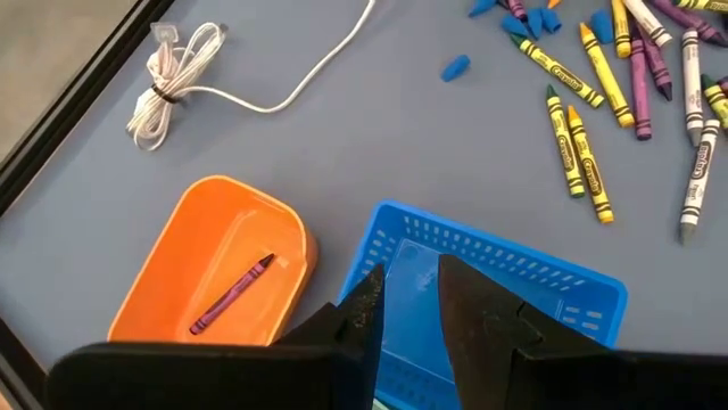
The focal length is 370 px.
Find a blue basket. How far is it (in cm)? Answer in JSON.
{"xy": [535, 279], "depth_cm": 25.0}
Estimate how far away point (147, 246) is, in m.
0.331
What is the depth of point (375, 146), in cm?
31.0
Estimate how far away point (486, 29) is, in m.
0.313
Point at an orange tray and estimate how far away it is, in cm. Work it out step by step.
Position in the image: (183, 251)
Edge pixels: (152, 248), (287, 319)
Size in the image = √((287 - 152)² + (319 - 248)²) = 153 px
Actual size ≈ 10.9 cm
Depth = focal length · actual size / size in the image = 370 · 10.9 / 153 = 26.4 cm
